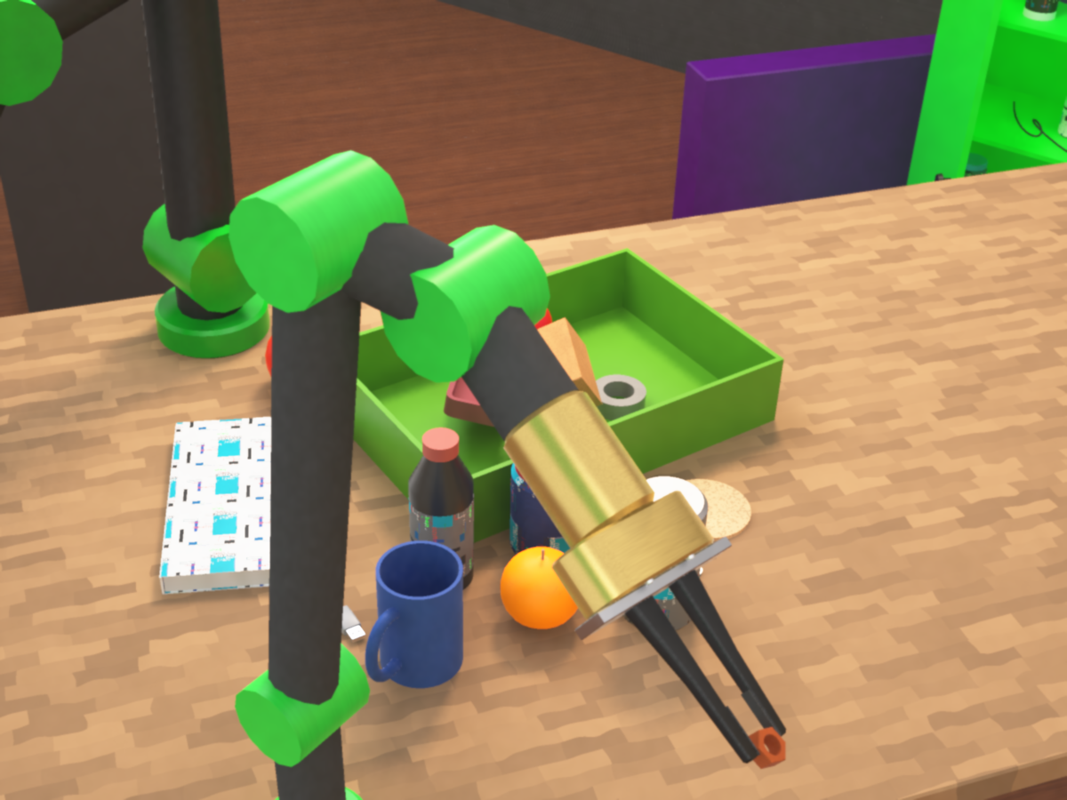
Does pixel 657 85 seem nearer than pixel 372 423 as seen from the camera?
No

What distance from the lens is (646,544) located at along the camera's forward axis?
2.200 feet

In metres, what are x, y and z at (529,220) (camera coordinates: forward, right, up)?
(3.684, -0.010, 0.465)

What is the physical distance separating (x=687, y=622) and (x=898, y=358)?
0.50 metres

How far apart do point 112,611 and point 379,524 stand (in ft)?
0.81

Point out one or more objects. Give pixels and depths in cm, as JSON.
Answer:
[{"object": "bottle", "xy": [443, 498], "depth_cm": 117.1}, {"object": "nut", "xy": [773, 745], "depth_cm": 67.0}]

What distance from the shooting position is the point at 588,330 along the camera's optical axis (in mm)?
1580

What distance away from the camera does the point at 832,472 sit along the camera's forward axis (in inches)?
54.61

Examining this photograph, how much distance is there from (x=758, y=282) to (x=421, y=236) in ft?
3.40

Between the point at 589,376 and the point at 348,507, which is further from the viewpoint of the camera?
the point at 589,376

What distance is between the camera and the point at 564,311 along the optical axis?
1573 mm

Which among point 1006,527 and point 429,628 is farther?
point 1006,527

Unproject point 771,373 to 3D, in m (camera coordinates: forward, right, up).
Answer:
(1.412, 0.236, 0.026)

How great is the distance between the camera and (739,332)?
1.45 meters

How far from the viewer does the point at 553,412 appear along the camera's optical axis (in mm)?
680

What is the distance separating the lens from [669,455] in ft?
4.55

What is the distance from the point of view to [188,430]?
4.532 feet

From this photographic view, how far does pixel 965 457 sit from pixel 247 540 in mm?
700
